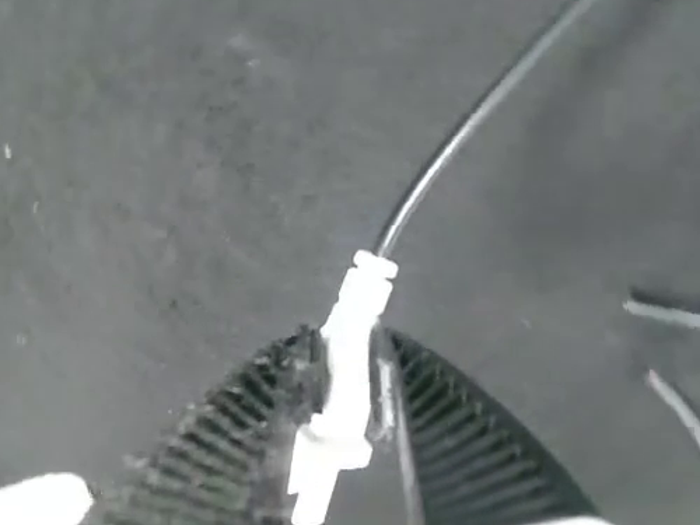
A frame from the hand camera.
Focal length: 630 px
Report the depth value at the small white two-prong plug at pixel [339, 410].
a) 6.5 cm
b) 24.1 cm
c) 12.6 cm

c)

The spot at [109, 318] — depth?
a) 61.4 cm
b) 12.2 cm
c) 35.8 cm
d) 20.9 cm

d)

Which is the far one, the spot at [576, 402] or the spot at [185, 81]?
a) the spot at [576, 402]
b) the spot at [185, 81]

a)

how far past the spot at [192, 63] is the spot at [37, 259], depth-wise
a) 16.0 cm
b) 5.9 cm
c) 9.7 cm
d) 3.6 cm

d)

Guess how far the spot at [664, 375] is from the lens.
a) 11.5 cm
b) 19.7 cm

b)

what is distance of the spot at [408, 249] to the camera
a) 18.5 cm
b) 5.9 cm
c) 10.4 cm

a)

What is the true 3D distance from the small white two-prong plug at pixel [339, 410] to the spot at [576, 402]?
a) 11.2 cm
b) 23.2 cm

a)

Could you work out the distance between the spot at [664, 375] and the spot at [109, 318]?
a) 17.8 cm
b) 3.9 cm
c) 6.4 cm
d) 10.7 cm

a)

